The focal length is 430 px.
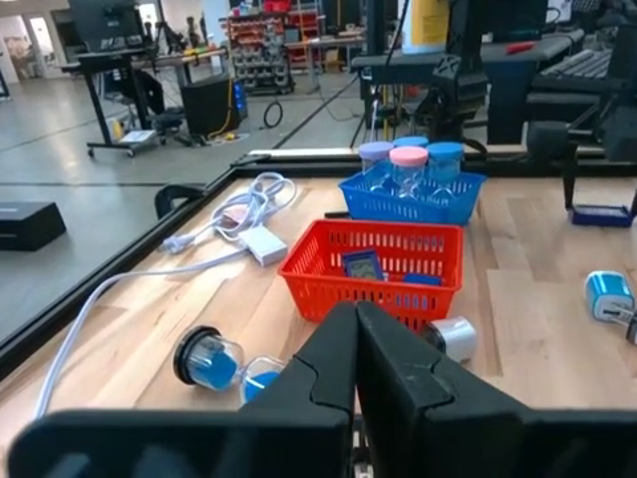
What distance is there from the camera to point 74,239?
2783mm

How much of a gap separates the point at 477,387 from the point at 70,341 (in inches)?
16.86

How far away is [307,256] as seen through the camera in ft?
1.407

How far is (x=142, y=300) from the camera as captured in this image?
45.6cm

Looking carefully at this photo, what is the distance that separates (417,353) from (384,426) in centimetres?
1.5

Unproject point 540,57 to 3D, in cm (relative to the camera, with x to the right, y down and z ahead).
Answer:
(47.2, -38.5, 91.2)

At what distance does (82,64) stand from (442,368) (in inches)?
172.07

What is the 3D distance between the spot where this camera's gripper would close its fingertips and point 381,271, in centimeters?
30.5

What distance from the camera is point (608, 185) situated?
2.014ft

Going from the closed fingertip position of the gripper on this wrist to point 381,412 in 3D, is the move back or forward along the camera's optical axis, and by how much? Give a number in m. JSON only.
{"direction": "back", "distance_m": 0.032}

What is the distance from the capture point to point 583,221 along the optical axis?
0.516m

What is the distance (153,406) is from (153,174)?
12.336 feet

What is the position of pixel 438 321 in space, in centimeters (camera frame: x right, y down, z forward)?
(9.3, 6.5, 33.4)

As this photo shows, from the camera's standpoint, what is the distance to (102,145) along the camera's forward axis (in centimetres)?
439.3

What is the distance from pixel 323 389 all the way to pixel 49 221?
330.5cm

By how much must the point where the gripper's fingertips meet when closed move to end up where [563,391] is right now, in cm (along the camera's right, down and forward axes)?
(16.5, 8.8, 19.4)

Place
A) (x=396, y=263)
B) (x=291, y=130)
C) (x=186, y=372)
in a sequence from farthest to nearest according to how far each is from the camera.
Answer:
(x=291, y=130) > (x=396, y=263) > (x=186, y=372)

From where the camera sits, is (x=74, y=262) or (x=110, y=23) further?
(x=110, y=23)

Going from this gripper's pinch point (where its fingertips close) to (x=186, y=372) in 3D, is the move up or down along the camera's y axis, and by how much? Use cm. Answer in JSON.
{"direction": "down", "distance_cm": 8.0}

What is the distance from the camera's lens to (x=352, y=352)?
2.98 inches

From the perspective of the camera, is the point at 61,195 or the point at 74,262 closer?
the point at 74,262

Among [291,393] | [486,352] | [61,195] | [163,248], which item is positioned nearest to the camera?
[291,393]

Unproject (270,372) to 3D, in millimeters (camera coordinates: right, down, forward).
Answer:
(-36, 99, 316)

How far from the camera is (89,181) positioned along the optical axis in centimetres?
379.4

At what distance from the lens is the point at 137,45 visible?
3.769 meters

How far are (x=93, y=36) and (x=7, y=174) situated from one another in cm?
164.2
